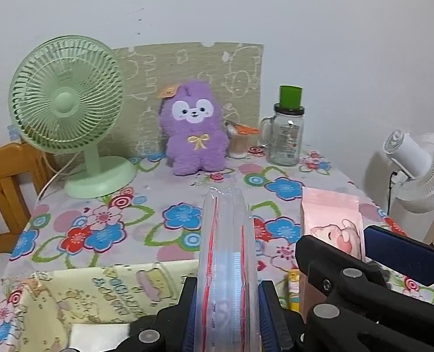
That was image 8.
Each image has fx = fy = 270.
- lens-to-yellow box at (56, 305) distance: 8.9 inches
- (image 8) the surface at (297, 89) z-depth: 22.8 inches
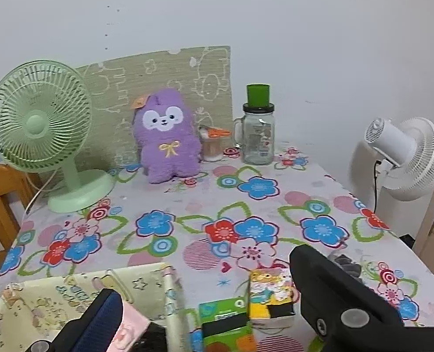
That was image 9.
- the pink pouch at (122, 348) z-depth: 8.1 inches
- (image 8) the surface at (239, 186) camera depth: 21.9 inches
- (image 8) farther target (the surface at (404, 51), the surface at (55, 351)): The surface at (404, 51)
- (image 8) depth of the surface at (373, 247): 5.1 inches
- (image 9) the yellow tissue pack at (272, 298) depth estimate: 11.2 inches
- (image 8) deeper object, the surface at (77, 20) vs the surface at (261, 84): The surface at (261, 84)
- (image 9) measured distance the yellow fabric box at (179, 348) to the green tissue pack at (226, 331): 3.8 inches
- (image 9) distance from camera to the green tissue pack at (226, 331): 9.8 inches
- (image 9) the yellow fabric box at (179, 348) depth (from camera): 6.5 inches
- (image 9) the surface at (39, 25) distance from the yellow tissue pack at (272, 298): 30.1 inches
